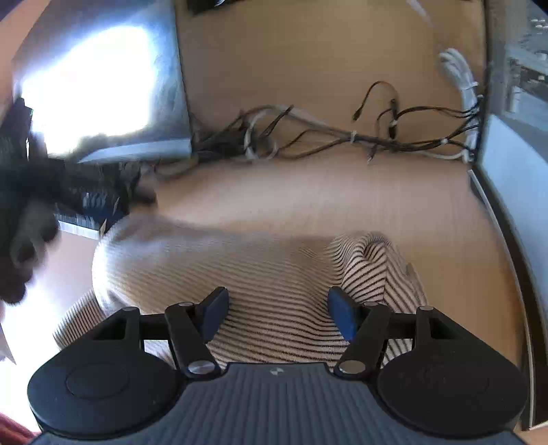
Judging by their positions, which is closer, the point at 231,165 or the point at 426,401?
the point at 426,401

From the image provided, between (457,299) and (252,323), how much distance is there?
0.582 ft

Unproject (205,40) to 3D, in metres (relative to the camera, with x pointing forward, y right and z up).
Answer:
(0.356, -0.132, 0.353)

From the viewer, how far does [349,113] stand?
14.43 inches

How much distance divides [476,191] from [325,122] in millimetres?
263

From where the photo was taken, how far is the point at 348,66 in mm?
320

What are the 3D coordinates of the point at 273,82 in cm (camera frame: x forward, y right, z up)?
(37.7, -0.6, 25.3)

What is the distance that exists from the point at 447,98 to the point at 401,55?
9.6 centimetres

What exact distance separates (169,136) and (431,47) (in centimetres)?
39.5

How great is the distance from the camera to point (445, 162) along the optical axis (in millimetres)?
345

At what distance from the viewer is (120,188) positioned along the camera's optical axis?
0.36 metres

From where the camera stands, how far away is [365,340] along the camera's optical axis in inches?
2.68

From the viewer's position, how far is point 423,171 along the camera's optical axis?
13.11 inches

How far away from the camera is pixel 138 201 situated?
15.09 inches

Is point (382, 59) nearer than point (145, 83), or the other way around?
point (145, 83)

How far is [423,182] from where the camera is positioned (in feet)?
1.03

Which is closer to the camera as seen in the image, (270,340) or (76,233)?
(270,340)

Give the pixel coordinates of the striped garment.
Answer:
[274, 274]
